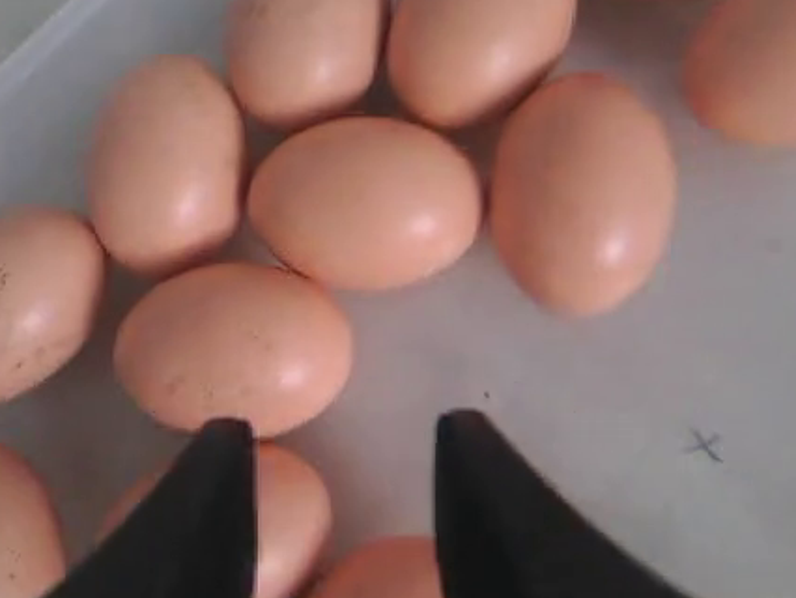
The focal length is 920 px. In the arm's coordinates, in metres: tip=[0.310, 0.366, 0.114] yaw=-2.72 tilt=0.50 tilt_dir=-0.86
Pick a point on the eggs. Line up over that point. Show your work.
Eggs: at (363, 202)
Where the gripper would land: (399, 408)
Gap right in the image: about -0.007 m
Gap up in the image: about 0.049 m
Image right, in the arm's axes = (cos(yaw), sin(yaw)) = (cos(-2.72), sin(-2.72)) = (-0.912, -0.409)
Image up, in the arm's axes = (-sin(yaw), cos(yaw)) = (0.409, -0.912)
Move = gap right * image right + gap up * image up = -0.007 * (-0.912, -0.409) + 0.049 * (0.409, -0.912) = (0.026, -0.042) m
Goal = tip + move = (0.310, 0.366) + (0.026, -0.042) = (0.336, 0.324) m
Length of the move = sqrt(0.026^2 + (-0.042)^2) = 0.049 m
Lined up to begin with (within 0.02 m)? 0.049 >= 0.02, so no
